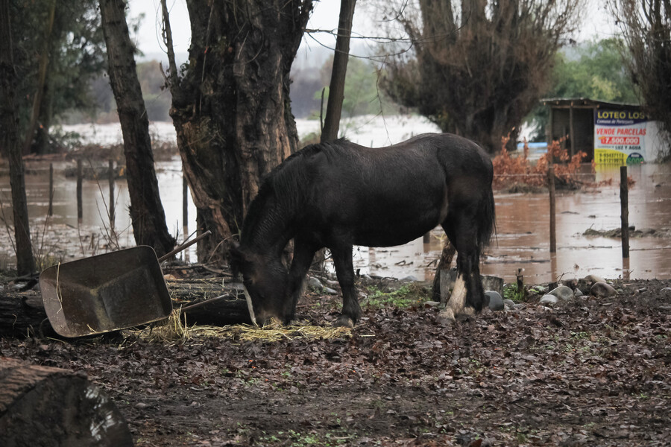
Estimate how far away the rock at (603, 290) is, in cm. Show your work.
Opposite edges: (590, 289), (617, 292)
Physical size ~ 33.1 cm
Size in pixels = sqrt((617 - 590)**2 + (292 - 289)**2) = 27 px
Focal length ~ 1530 px
Distance = focal length * physical size / size in pixels = 1530 * 33.1 / 27 = 1875.7 cm
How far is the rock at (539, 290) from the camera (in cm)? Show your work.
Opposite edges: (529, 288), (547, 291)
Physical size ~ 24.3 cm
Size in pixels = sqrt((547 - 529)**2 + (291 - 288)**2) = 18 px
Distance = focal length * physical size / size in pixels = 1530 * 24.3 / 18 = 2065.5 cm
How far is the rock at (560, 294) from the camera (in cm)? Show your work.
Opposite edges: (548, 293), (573, 293)
Physical size ~ 30.9 cm
Size in pixels = 573 - 548 = 25 px
Distance = focal length * physical size / size in pixels = 1530 * 30.9 / 25 = 1891.1 cm
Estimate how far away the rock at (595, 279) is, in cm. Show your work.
Opposite edges: (586, 276), (605, 283)
Physical size ~ 25.5 cm
Size in pixels = sqrt((605 - 586)**2 + (283 - 276)**2) = 20 px
Distance = focal length * physical size / size in pixels = 1530 * 25.5 / 20 = 1950.8 cm
